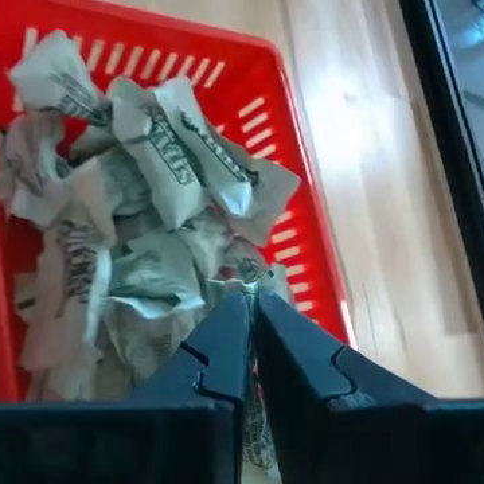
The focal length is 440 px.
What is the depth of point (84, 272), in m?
0.127
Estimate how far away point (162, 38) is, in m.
0.151
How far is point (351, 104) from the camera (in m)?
0.288
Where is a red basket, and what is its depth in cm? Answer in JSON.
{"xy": [137, 45], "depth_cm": 15.1}
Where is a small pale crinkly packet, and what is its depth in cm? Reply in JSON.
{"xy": [51, 79], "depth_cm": 13.7}
